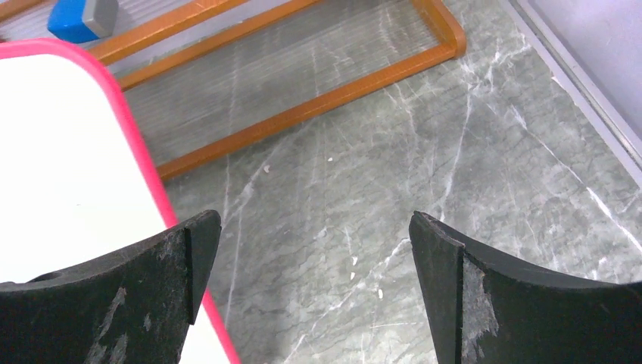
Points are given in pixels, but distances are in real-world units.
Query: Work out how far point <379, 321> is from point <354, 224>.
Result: 0.095 meters
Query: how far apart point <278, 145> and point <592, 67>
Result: 0.370 meters
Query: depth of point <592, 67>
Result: 0.367 meters
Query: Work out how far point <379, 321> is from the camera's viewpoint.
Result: 0.305 meters
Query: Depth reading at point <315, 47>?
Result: 0.441 meters
